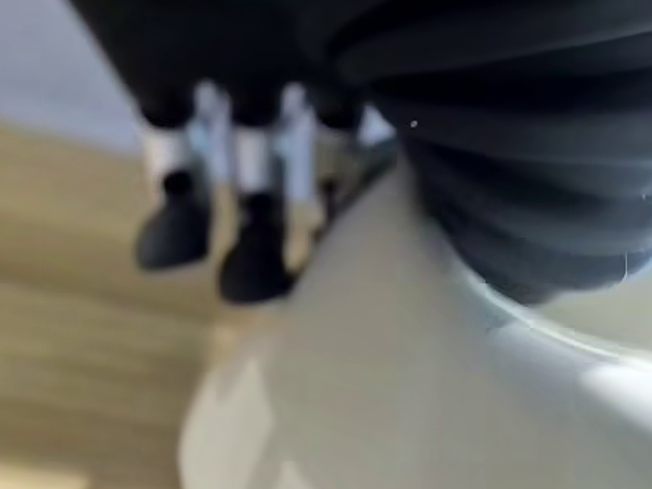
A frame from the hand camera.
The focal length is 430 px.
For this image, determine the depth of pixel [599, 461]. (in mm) 91
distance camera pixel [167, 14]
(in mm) 83
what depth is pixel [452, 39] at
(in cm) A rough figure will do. 6
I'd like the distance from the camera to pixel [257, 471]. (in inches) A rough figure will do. 5
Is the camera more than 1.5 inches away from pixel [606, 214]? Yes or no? Yes
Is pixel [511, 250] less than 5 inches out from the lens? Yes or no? Yes
